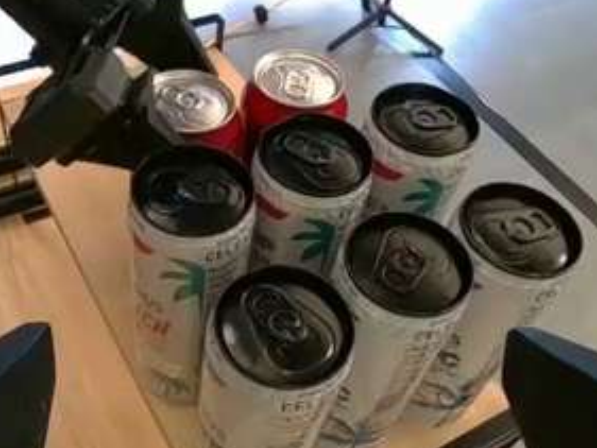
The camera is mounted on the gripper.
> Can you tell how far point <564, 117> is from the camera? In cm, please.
230.6 cm
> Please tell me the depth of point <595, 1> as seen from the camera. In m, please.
2.825 m
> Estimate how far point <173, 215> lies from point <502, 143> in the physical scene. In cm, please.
201.8 cm
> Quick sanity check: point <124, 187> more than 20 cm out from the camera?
Yep
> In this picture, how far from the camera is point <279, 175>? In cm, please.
31.4 cm
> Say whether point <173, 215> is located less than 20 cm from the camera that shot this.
Nope
